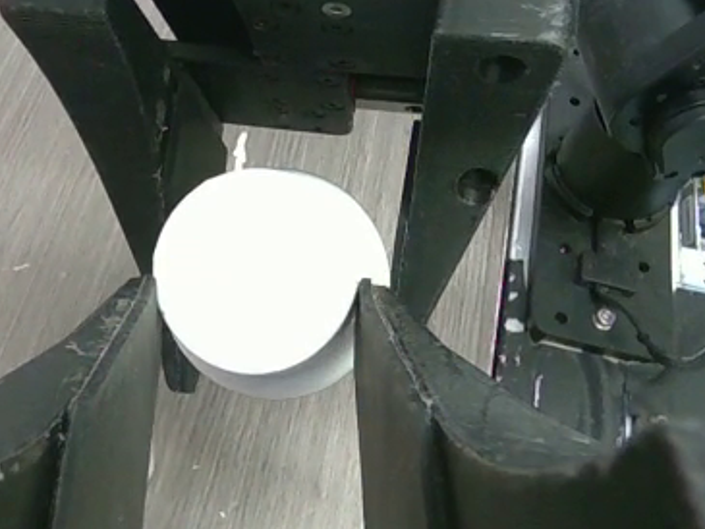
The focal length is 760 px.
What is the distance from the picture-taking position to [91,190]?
392mm

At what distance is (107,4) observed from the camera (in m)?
0.127

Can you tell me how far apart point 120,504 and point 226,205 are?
59mm

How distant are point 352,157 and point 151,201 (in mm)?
264

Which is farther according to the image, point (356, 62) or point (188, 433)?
point (188, 433)

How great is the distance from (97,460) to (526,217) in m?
0.358

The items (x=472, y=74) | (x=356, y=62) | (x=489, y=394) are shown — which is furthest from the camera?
(x=356, y=62)

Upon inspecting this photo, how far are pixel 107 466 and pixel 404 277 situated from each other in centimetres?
9.5

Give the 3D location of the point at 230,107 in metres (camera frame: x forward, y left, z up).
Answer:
(0.202, 0.033, 0.043)

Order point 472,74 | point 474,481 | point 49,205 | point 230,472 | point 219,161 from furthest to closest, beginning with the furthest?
point 49,205 → point 230,472 → point 219,161 → point 472,74 → point 474,481

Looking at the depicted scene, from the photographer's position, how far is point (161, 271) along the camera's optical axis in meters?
0.141

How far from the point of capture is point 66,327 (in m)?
0.357

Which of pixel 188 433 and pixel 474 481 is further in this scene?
pixel 188 433

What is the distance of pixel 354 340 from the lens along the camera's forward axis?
14.9 cm

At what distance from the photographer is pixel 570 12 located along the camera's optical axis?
0.123 meters

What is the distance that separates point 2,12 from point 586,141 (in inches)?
12.57

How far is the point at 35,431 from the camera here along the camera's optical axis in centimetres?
7.3

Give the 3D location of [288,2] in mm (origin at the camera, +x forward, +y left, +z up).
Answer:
(141, 12, 50)

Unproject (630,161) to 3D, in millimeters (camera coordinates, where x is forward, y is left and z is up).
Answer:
(371, -130, 49)

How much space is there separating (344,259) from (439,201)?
0.091ft

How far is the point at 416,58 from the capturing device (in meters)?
0.159

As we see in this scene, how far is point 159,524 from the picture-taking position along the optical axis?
32.6cm

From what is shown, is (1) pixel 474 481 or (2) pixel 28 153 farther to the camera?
(2) pixel 28 153
